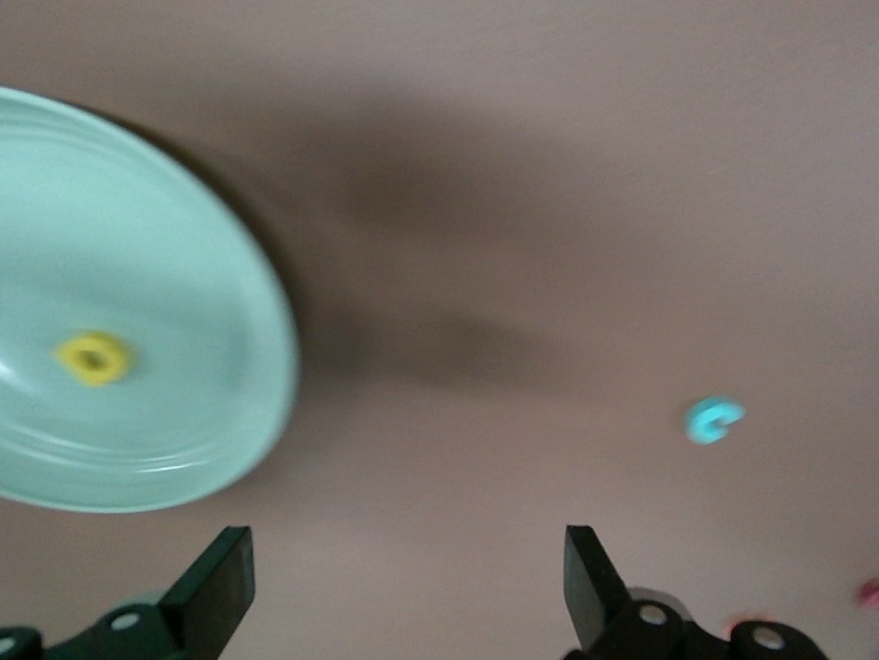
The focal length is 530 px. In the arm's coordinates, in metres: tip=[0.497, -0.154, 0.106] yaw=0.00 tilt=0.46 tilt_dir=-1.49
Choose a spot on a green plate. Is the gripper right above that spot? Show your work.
Green plate: pixel (151, 354)
Going straight down, the gripper lands at: (411, 344)
Offset right in the image ≈ -0.123 m
Offset up in the image ≈ 0.004 m
Image right, in the arm's axes = (cos(yaw), sin(yaw)) = (cos(0.00), sin(0.00)) = (1.000, 0.000)
Image up, in the arm's axes = (-sin(yaw), cos(yaw)) = (0.000, 1.000)
Move = offset right × image right + offset up × image up = -0.123 × (1.000, 0.000) + 0.004 × (0.000, 1.000) = (-0.123, 0.004) m
Goal = tip + move = (0.497, -0.154) + (-0.123, 0.004) = (0.374, -0.150) m
Length of the move = √((-0.123)² + 0.004²) = 0.123 m
Lined up (within 0.02 m)? 0.123 ≥ 0.02, so no
